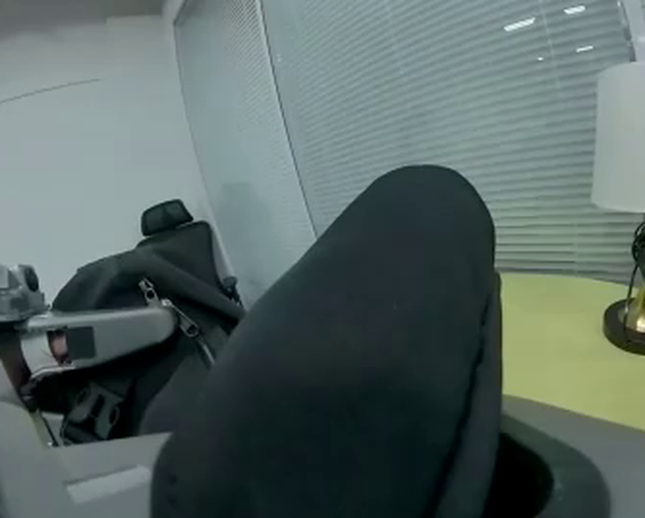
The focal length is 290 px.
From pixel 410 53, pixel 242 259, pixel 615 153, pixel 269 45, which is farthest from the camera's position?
pixel 242 259

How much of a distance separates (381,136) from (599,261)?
61.4cm

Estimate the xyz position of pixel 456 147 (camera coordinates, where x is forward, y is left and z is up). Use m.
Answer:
(0.576, -0.289, 0.253)

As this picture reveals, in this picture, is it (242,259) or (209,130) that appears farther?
(242,259)

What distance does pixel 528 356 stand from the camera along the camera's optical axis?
1.120 ft

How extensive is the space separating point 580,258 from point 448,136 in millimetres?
402

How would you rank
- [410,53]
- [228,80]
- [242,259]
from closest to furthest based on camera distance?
[410,53], [228,80], [242,259]

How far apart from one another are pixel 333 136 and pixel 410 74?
0.326 metres

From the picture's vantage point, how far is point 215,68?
1322 millimetres

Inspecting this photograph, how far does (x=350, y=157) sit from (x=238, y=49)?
2.573 feet

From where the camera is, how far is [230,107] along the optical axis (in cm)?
130.4

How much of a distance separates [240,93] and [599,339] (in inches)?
57.09

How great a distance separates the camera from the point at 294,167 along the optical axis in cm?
107.1

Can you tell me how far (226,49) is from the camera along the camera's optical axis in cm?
118.3

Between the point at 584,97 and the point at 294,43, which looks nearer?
the point at 584,97

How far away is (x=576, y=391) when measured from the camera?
0.248m

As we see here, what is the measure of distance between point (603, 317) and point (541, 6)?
57.2cm

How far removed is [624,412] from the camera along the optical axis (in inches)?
7.28

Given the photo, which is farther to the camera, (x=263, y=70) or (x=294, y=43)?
(x=263, y=70)

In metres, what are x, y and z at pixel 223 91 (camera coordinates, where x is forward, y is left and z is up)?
(1.325, 0.517, 0.770)

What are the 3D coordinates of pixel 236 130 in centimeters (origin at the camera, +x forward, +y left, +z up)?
(133.0, 42.0, 57.5)

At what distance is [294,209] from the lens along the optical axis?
3.854 ft

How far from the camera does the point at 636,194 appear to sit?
18.3 cm
